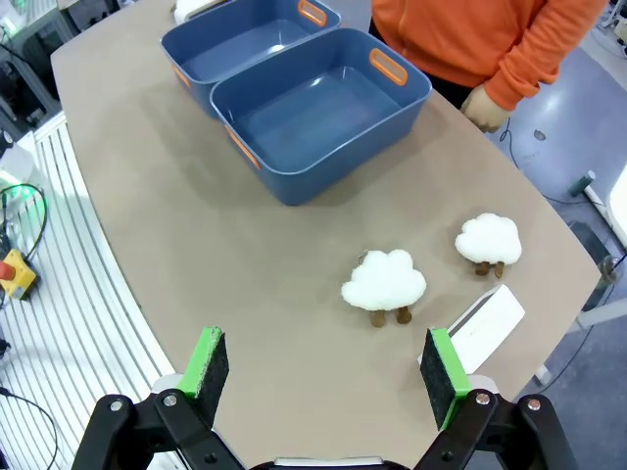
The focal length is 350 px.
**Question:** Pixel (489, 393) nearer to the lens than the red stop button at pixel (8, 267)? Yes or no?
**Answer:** yes

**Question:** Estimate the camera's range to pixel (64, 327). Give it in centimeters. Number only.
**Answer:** 56.2

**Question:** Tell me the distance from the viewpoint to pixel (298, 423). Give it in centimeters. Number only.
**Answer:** 39.2

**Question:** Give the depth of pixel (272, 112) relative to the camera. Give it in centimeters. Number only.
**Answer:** 55.1

